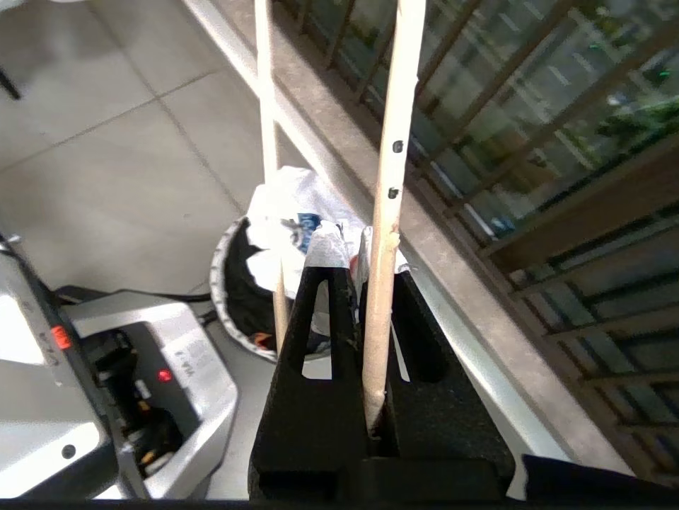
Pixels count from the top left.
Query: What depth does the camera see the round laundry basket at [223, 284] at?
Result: Around 99.9 centimetres
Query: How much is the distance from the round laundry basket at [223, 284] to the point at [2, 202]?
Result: Around 73.9 centimetres
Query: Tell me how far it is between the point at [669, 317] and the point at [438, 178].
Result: Around 54.1 centimetres
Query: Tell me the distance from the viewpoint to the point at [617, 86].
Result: Around 68.7 centimetres
